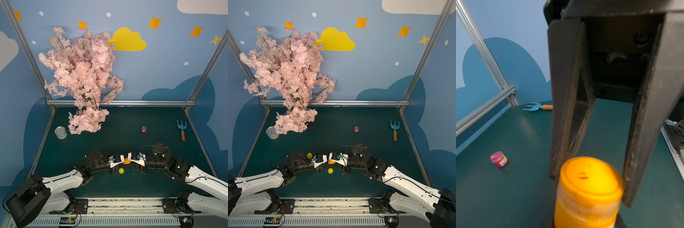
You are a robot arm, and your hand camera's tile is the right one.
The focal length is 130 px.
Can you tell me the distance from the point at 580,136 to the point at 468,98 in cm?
64.1

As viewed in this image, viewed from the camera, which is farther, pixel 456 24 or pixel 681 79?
pixel 456 24

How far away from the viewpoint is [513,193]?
0.294 m

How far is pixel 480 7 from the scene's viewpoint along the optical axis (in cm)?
56.9

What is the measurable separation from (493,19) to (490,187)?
0.601 m

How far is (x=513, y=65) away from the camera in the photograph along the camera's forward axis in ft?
2.171

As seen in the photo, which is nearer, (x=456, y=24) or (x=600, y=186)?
(x=600, y=186)

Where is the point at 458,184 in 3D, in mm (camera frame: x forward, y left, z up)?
(369, 311, -185)

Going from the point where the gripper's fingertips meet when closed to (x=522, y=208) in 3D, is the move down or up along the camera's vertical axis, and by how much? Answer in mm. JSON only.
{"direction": "down", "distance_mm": 125}

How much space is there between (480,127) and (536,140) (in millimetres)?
314

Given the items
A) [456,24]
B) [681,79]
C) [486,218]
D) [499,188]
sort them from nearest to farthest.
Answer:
[681,79], [486,218], [499,188], [456,24]

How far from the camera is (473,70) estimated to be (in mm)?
606

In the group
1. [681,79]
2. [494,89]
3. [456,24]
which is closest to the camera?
[681,79]

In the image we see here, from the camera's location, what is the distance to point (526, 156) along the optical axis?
0.386 metres

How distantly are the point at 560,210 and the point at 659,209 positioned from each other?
0.229 meters

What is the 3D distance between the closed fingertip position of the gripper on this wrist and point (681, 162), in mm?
278

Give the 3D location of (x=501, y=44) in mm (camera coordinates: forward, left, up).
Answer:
(624, 303, 289)

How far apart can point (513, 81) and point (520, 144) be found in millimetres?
393

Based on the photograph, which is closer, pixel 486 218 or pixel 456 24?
pixel 486 218

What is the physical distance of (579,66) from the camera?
7.4 cm

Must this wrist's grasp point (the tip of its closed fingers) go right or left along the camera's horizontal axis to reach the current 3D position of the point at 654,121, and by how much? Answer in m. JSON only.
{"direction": "right", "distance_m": 0.032}

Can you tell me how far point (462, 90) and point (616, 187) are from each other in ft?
2.243

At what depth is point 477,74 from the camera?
2.031 feet

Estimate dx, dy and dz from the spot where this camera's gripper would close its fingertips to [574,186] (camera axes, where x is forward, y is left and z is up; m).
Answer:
(-0.033, 0.005, 0.026)

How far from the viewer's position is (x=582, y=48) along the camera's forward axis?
7.4 cm

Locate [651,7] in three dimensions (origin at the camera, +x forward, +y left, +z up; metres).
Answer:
(0.057, -0.036, 0.043)

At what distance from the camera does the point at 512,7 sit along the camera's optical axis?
1.780ft
